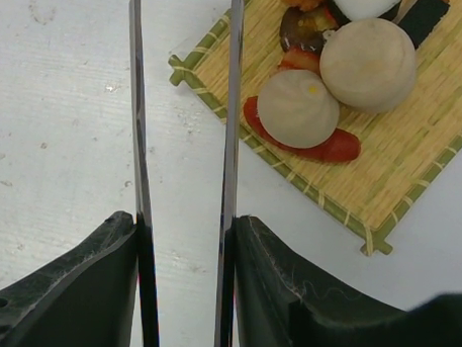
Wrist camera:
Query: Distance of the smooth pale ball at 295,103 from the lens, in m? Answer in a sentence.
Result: The smooth pale ball at 295,103 sits 0.298 m from the camera.
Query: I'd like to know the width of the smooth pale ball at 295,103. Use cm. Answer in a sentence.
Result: For the smooth pale ball at 295,103, the width is 4.8 cm.
